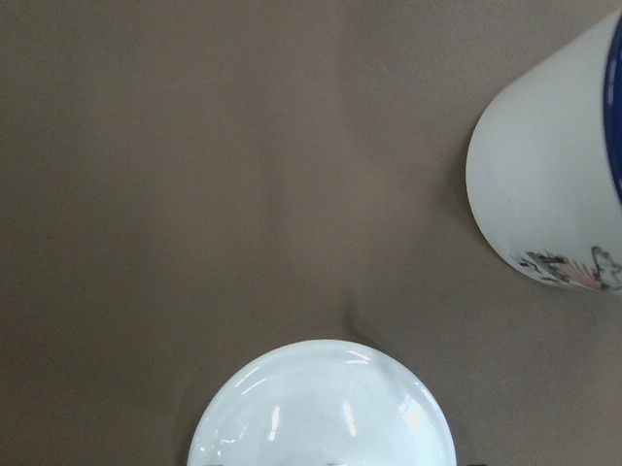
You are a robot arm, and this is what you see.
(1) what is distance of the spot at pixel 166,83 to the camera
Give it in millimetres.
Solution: 192 millimetres.
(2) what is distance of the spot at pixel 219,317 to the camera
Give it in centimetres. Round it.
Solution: 19 centimetres.
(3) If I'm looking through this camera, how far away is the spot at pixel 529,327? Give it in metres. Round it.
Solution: 0.20 metres.
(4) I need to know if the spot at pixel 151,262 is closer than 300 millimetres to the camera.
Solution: Yes.
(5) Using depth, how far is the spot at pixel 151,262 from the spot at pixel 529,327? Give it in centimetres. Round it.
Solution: 17 centimetres.
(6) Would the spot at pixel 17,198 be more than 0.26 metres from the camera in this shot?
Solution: No.
